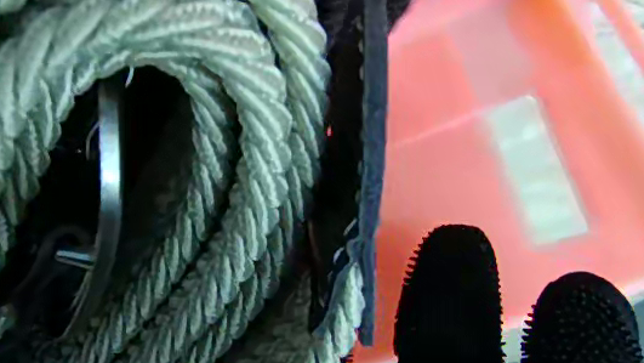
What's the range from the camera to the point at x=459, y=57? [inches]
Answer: 6.7 inches.
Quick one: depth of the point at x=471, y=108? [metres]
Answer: 0.167 metres.
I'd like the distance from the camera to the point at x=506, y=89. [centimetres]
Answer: 16.7 centimetres.
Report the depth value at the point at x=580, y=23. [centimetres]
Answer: 15.9 centimetres.
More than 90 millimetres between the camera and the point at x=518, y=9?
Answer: Yes.
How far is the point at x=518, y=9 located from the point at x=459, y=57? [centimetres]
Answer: 1.7 centimetres.
